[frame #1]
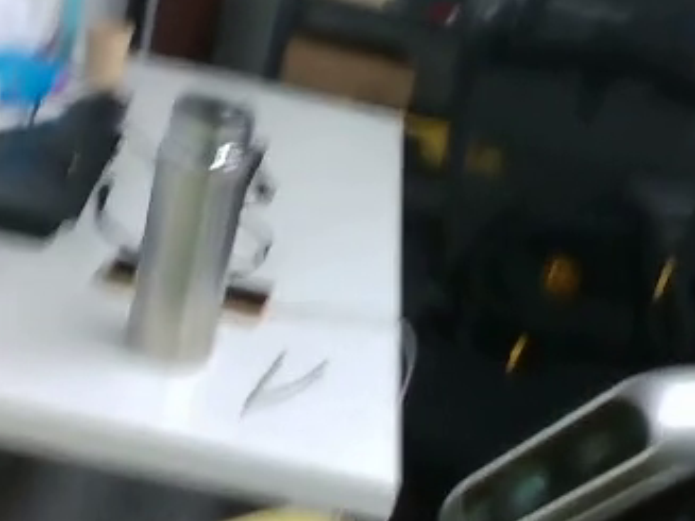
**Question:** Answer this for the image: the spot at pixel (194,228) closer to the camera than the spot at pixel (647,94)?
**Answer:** Yes

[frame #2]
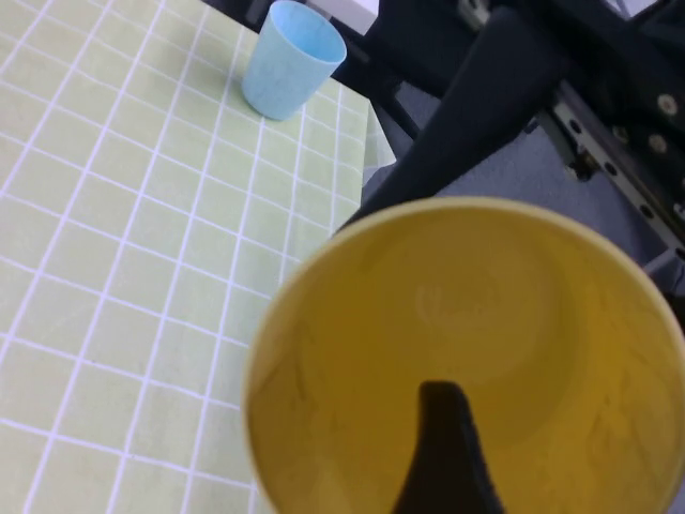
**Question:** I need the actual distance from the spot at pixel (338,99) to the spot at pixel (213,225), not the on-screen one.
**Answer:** 0.39 meters

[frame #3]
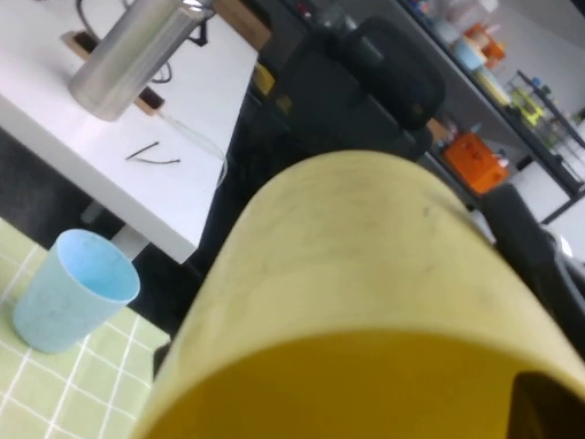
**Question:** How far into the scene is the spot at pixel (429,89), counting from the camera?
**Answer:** 2.12 meters

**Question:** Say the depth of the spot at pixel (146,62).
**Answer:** 1.10 meters

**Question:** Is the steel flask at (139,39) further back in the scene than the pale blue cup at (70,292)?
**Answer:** Yes

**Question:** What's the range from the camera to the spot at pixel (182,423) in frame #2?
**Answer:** 0.49 meters

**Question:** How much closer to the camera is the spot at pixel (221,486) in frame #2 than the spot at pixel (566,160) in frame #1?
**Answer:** 1.59 meters

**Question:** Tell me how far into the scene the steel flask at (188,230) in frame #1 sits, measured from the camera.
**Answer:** 1.05 meters

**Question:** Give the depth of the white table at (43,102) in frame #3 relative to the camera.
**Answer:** 1.05 meters

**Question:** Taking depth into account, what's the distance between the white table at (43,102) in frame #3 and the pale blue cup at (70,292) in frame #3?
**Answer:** 0.44 meters

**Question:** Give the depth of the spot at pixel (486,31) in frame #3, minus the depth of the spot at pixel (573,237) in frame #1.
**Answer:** 0.91 meters

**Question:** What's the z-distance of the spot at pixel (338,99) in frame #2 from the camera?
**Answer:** 0.94 meters

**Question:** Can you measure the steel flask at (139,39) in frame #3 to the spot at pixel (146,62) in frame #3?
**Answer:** 0.04 meters

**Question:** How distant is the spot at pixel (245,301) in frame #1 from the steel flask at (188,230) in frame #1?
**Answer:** 0.21 meters

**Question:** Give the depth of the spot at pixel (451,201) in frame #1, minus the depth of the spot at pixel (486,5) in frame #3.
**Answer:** -0.87 meters

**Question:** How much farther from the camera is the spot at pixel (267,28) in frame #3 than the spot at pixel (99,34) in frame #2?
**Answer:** 1.95 meters

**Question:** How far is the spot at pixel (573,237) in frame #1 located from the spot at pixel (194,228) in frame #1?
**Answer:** 1.16 meters

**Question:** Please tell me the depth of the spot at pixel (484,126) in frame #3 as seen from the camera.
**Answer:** 3.07 meters

